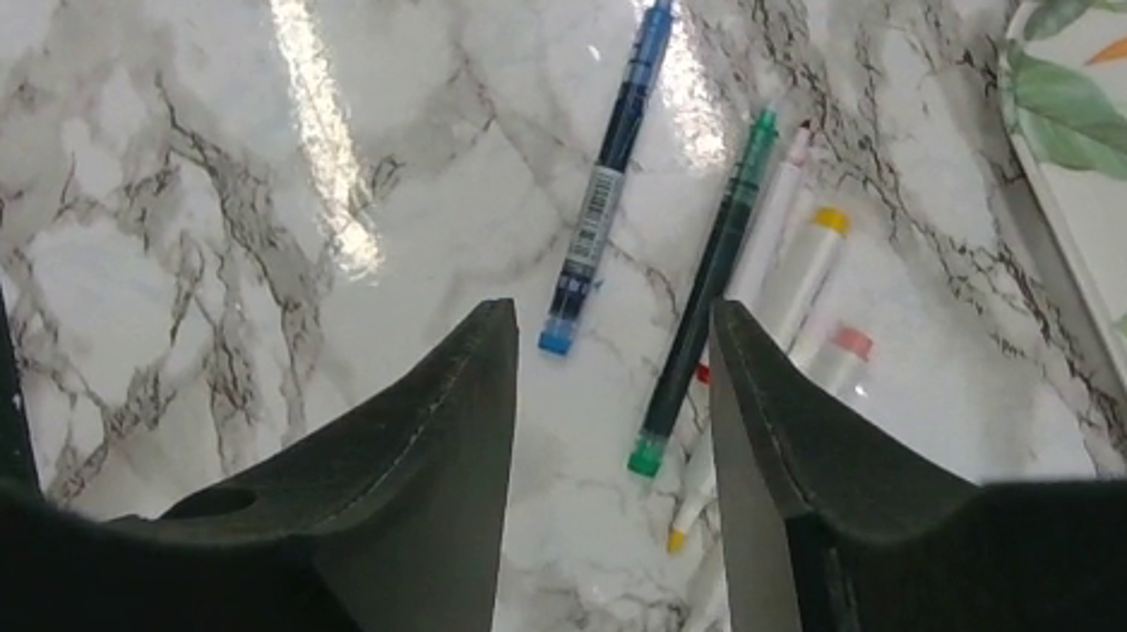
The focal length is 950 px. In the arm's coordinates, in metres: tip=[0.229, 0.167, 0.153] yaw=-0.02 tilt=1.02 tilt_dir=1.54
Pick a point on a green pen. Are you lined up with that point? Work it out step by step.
Green pen: at (717, 265)
Going straight down, the gripper lands at: (616, 332)
Offset right in the image ≈ 0.030 m
Offset up in the image ≈ 0.020 m
Image right, in the arm's axes = (cos(yaw), sin(yaw)) = (cos(-0.02), sin(-0.02)) = (1.000, -0.020)
Image up, in the arm's axes = (-sin(yaw), cos(yaw)) = (0.020, 1.000)
Move = offset right * image right + offset up * image up = 0.030 * (1.000, -0.020) + 0.020 * (0.020, 1.000) = (0.030, 0.019) m
New position = tip + move = (0.229, 0.167) + (0.030, 0.019) = (0.259, 0.186) m
Distance to move = sqrt(0.030^2 + 0.019^2) = 0.036 m
Lined up (within 0.02 m)? 0.036 >= 0.02, so no
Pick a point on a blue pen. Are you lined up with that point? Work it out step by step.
Blue pen: at (604, 193)
Going straight down, the gripper lands at: (616, 332)
Offset right in the image ≈ -0.004 m
Offset up in the image ≈ 0.042 m
Image right, in the arm's axes = (cos(yaw), sin(yaw)) = (cos(-0.02), sin(-0.02)) = (1.000, -0.020)
Image up, in the arm's axes = (-sin(yaw), cos(yaw)) = (0.020, 1.000)
Move = offset right * image right + offset up * image up = -0.004 * (1.000, -0.020) + 0.042 * (0.020, 1.000) = (-0.003, 0.042) m
New position = tip + move = (0.229, 0.167) + (-0.003, 0.042) = (0.226, 0.209) m
Distance to move = sqrt((-0.003)^2 + 0.042^2) = 0.042 m
Lined up (within 0.02 m)? 0.042 >= 0.02, so no
